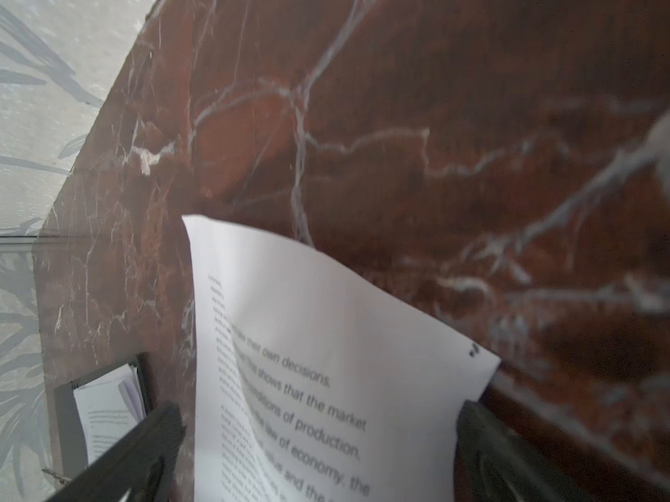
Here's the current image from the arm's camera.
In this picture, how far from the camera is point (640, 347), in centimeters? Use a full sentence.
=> Seen from the camera, point (640, 347) lies at a depth of 7.6 cm.
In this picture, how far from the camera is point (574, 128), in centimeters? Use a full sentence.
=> Seen from the camera, point (574, 128) lies at a depth of 8.2 cm.
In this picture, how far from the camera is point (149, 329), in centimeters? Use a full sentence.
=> Seen from the camera, point (149, 329) lies at a depth of 24.8 cm.
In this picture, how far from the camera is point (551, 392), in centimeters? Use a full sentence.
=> Seen from the camera, point (551, 392) lies at a depth of 8.6 cm.
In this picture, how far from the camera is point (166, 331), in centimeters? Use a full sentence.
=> Seen from the camera, point (166, 331) lies at a depth of 22.8 cm.
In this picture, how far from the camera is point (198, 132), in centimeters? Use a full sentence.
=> Seen from the camera, point (198, 132) lies at a depth of 18.9 cm.
